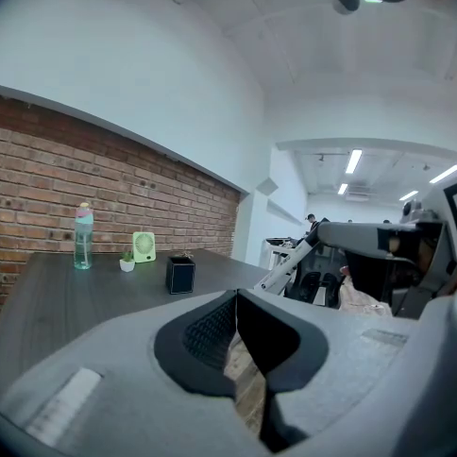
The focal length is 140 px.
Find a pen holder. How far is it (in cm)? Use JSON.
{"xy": [180, 274], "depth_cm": 47.8}
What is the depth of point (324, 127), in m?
1.369
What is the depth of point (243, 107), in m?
1.358
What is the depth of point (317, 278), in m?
1.057
